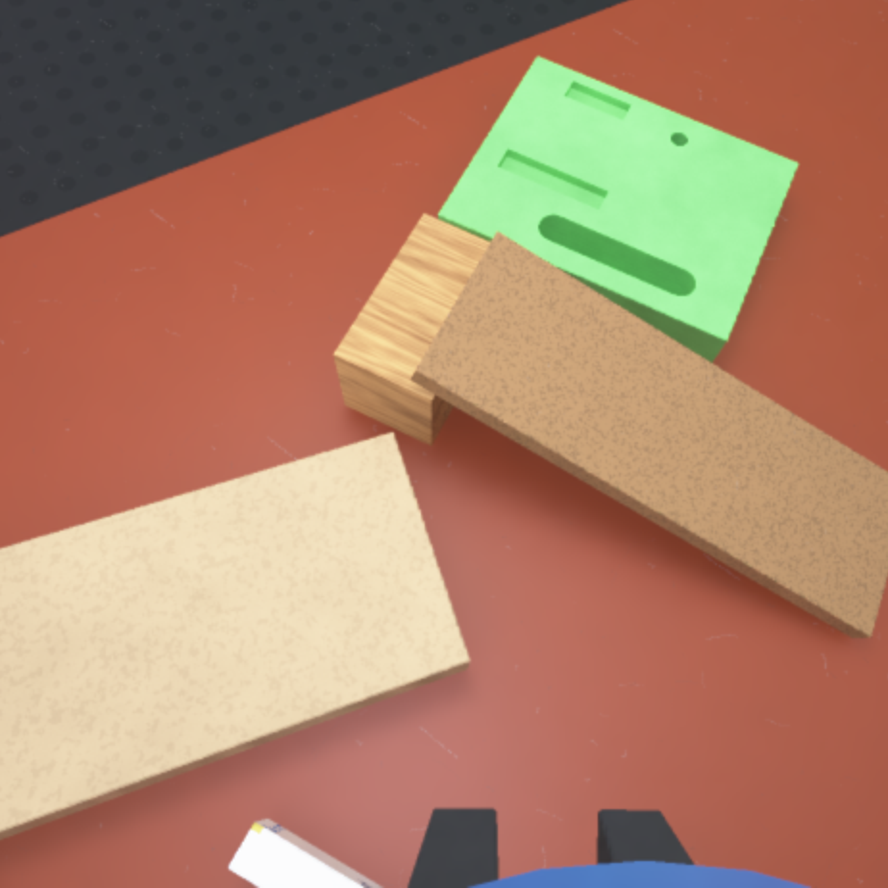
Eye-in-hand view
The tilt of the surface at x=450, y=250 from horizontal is 0 degrees.
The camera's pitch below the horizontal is 68 degrees.
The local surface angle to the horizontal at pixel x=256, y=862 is 0 degrees.
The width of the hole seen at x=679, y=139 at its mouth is 1.0 cm.
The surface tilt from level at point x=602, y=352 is 14 degrees.
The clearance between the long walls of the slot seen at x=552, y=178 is 1.4 cm.
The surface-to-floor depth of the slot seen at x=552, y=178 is 0.6 cm.
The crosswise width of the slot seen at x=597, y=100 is 1.3 cm.
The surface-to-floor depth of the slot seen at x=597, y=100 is 0.6 cm.
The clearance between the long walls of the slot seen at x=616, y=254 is 1.8 cm.
